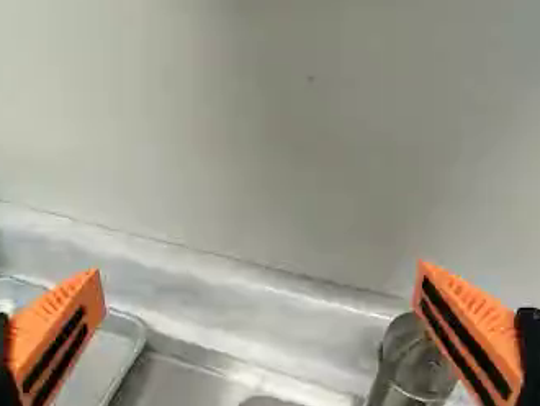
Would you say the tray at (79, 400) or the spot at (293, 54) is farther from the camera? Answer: My answer is the tray at (79, 400).
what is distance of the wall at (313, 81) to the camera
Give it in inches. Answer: It's 10.6 inches away.
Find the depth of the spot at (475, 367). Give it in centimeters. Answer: It's about 13.2 centimeters away.
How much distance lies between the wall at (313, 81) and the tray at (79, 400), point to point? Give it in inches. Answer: Looks like 14.7 inches.
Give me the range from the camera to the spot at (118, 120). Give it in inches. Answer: Maybe 13.4 inches.
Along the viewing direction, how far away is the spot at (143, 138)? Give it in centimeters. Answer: Somewhere near 34.4 centimeters.
